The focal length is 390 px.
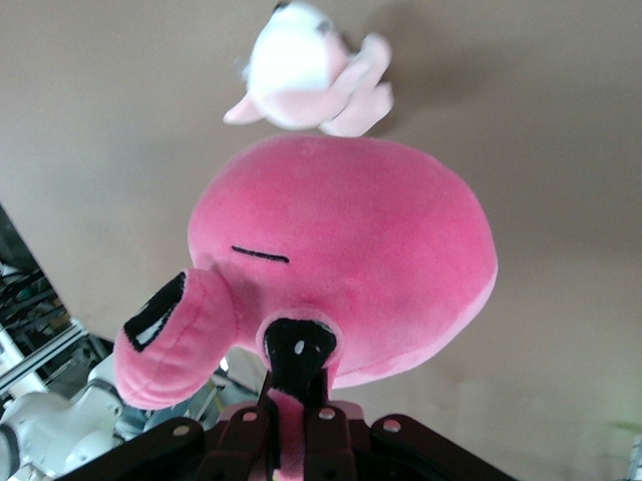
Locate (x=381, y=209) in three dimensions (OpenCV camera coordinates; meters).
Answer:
(0.025, -0.014, 0.167)

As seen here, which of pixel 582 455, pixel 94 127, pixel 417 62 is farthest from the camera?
pixel 94 127

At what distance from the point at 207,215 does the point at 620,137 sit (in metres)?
0.428

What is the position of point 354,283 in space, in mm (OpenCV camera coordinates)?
(13, 17, 159)

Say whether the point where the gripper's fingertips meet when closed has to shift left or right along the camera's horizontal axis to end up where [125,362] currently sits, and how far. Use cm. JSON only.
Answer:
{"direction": "left", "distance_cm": 6.6}

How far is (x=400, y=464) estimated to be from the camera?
0.102 meters

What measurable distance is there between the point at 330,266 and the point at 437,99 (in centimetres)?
37.3

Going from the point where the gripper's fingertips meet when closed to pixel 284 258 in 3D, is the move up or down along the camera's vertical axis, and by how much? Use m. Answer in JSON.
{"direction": "up", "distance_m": 0.053}

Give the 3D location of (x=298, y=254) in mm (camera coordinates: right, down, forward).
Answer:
(-10, 5, 159)

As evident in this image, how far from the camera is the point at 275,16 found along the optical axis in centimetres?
35.7

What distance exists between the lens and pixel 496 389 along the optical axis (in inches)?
25.08

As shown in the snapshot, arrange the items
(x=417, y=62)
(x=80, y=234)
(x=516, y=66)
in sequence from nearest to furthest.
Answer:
(x=516, y=66), (x=417, y=62), (x=80, y=234)

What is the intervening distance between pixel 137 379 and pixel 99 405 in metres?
0.807

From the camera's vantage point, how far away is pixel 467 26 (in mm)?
406

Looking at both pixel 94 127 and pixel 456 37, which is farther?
pixel 94 127

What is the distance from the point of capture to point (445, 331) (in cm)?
17.2

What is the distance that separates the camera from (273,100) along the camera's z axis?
365 mm

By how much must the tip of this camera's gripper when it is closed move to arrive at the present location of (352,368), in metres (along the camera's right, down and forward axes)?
(0.023, -0.005, 0.003)

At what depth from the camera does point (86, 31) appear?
2.195ft

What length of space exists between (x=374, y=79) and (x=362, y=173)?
31.3cm

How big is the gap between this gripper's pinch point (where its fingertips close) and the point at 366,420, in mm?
777

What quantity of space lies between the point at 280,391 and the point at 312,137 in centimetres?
12.1

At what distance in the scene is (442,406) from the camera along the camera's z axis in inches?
28.20

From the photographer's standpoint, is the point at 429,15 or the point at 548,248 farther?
the point at 548,248

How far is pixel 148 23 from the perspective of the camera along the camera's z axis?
0.599m

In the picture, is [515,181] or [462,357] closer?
[515,181]
